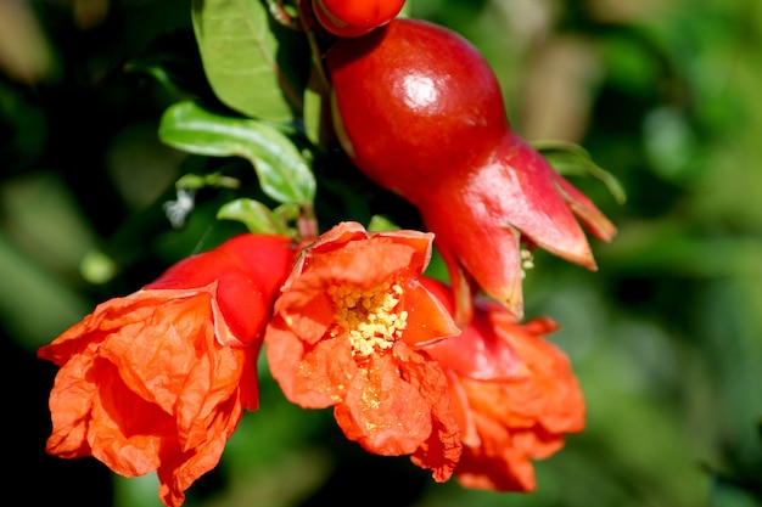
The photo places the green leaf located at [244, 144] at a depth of two hundred fifty-three millimetres.
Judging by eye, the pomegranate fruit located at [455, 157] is two hundred forty-one millimetres from the camera.
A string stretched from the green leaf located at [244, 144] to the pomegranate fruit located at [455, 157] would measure thirty-eight millimetres.
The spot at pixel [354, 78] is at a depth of two hundred forty millimetres.
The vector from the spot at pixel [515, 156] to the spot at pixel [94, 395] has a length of seventy-nine millimetres.
